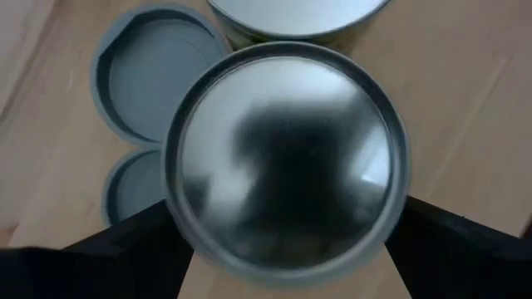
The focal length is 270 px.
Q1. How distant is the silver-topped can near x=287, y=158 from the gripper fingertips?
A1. 38 mm

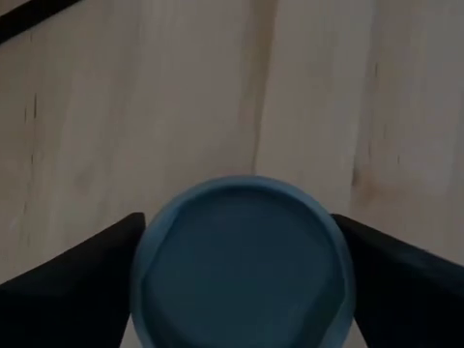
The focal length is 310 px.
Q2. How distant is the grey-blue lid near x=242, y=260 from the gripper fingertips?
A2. 17 mm

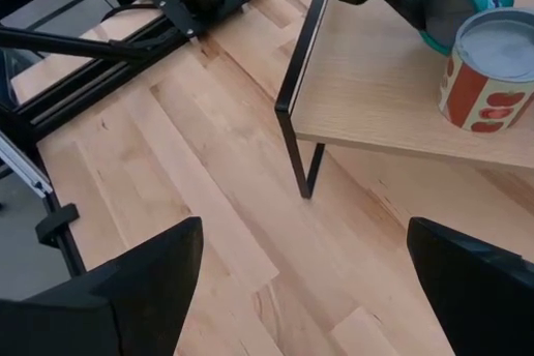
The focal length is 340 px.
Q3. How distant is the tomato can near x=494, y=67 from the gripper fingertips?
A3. 187 mm

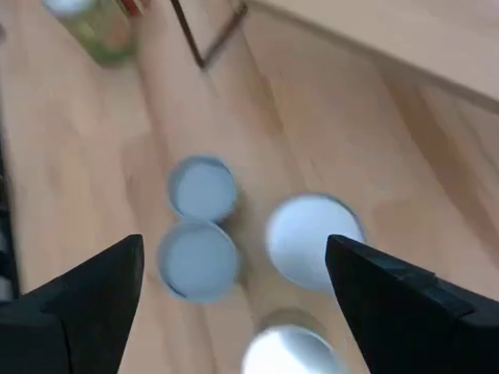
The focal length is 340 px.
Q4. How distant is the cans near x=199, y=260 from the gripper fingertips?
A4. 159 mm

